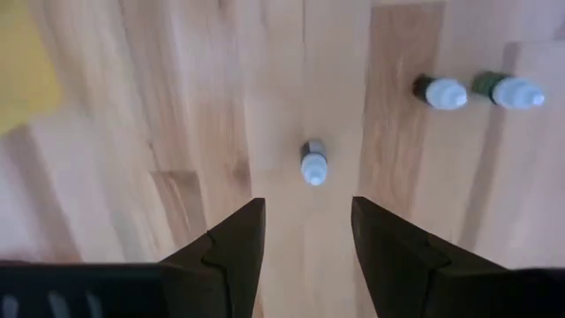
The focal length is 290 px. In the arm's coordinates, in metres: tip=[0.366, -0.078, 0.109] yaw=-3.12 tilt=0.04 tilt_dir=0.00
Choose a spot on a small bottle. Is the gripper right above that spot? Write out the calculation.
Small bottle: at (510, 91)
Spot straight below the gripper: (304, 135)
Offset right in the image ≈ 0.122 m
Offset up in the image ≈ 0.036 m
Image right, in the arm's axes = (cos(yaw), sin(yaw)) = (cos(-3.12), sin(-3.12)) = (-1.000, -0.022)
Image up, in the arm's axes = (-sin(yaw), cos(yaw)) = (0.022, -1.000)
Move = offset right · image right + offset up · image up = 0.122 · (-1.000, -0.022) + 0.036 · (0.022, -1.000) = (-0.121, -0.039) m
Target = tip + move = (0.366, -0.078) + (-0.121, -0.039) = (0.245, -0.117) m
Length of the move = √((-0.121)² + (-0.039)²) = 0.127 m
Lined up (within 0.02 m)? 0.127 ≥ 0.02, so no
